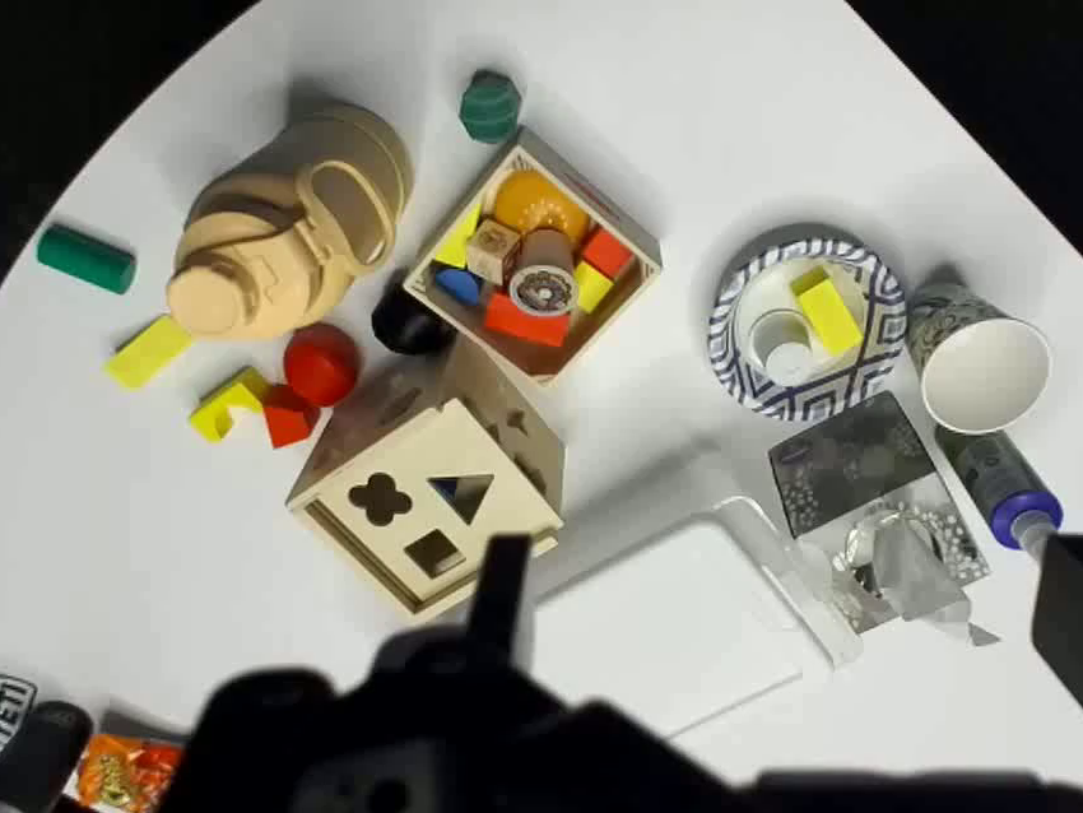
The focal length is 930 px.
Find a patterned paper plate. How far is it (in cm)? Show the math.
Location: (788, 250)
Opposite edges: (709, 323), (905, 323)
Span in the image = 905 - 709 = 196 px
Actual span ~ 15.3 cm
Depth = focal length * actual span / span in the image = 930 * 15.3 / 196 = 72.6 cm
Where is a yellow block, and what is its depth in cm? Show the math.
Location: (817, 294)
Opposite edges: (804, 275), (848, 348)
Span in the image = sqrt((848 - 804)**2 + (348 - 275)**2) = 85 px
Actual span ~ 6.6 cm
Depth = focal length * actual span / span in the image = 930 * 6.6 / 85 = 72.2 cm
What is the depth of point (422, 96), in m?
0.66
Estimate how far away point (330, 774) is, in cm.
10.8
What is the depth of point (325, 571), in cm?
87.7
